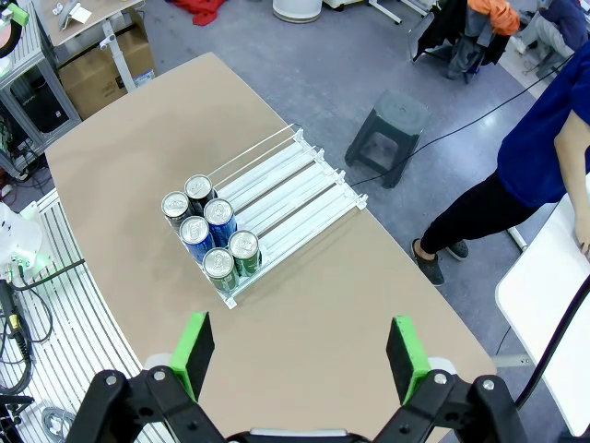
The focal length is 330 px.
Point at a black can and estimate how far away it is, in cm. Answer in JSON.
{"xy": [199, 191], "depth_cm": 59.3}
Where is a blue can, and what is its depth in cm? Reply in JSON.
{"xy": [195, 235], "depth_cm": 54.6}
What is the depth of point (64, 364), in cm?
66.9
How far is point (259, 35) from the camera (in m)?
2.176
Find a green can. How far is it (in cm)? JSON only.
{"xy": [242, 245], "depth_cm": 54.8}
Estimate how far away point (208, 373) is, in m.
0.591
